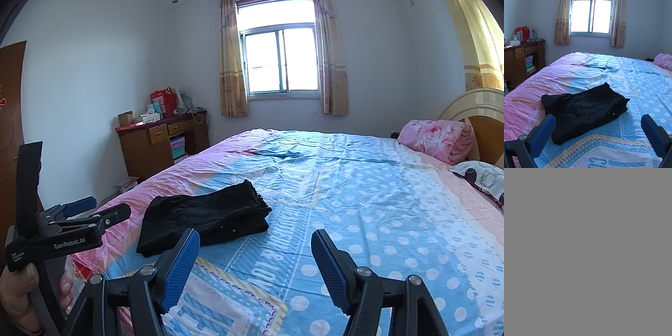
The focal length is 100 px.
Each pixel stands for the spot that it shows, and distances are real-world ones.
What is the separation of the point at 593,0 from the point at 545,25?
130.5 cm

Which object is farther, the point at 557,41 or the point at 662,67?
the point at 557,41

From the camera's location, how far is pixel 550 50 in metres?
2.363

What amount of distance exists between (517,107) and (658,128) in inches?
18.10

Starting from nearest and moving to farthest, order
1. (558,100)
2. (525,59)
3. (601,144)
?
(601,144), (558,100), (525,59)

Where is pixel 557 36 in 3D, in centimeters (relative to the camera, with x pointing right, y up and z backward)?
(-72.3, 108.1, -212.8)

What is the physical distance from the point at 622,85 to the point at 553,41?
7.304ft

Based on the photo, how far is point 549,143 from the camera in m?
0.254

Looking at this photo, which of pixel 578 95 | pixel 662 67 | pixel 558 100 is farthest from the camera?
pixel 662 67

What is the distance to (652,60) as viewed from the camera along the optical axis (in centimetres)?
173.8

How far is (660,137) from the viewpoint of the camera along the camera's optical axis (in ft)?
0.192

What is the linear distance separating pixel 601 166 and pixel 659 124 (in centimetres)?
27.9

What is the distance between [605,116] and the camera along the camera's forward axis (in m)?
0.332

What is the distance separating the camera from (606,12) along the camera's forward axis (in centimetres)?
197.1

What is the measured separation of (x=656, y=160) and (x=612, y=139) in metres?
0.161

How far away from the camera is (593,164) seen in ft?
0.678

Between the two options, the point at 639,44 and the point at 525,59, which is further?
the point at 639,44

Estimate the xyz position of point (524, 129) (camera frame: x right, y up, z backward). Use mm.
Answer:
(-218, -151, -277)

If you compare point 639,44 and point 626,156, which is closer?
point 626,156

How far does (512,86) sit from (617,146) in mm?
1956

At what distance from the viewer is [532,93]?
44.4 centimetres

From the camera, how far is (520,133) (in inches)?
10.23

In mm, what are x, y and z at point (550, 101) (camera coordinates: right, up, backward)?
(-138, -63, -356)
